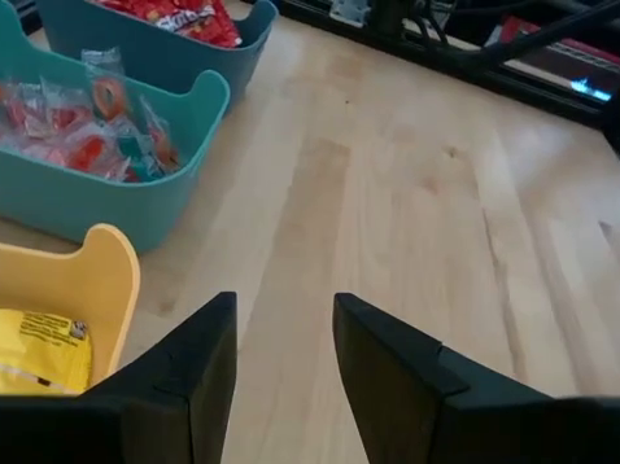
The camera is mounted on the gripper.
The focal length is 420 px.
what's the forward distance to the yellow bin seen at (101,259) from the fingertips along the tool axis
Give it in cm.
8.0
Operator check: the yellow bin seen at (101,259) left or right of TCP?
left
